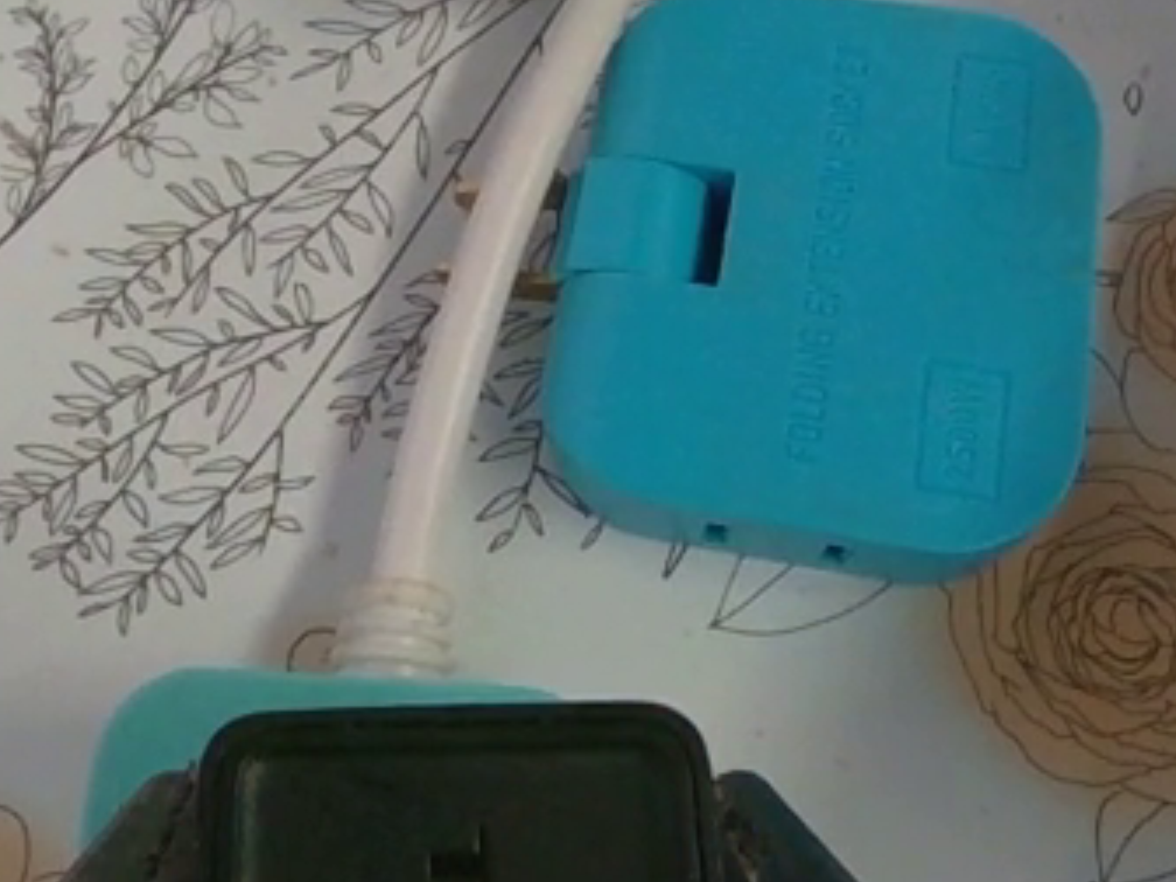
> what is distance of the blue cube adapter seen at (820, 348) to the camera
Roughly 16 centimetres
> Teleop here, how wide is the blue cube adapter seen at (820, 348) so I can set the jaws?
Roughly 6 centimetres
